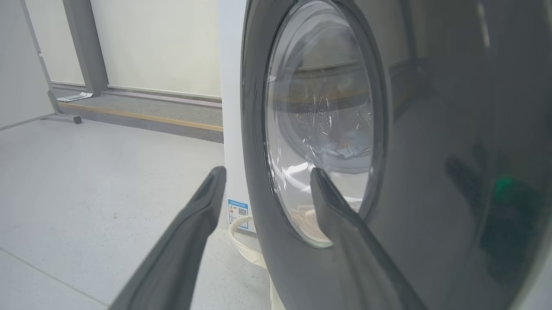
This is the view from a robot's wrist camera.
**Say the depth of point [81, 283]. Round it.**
Close to 0.6 meters.

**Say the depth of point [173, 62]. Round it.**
Close to 1.5 meters.

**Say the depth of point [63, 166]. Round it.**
Close to 1.1 meters.

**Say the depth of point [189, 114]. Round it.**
Close to 1.6 meters.

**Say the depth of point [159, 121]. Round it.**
Close to 1.5 meters.

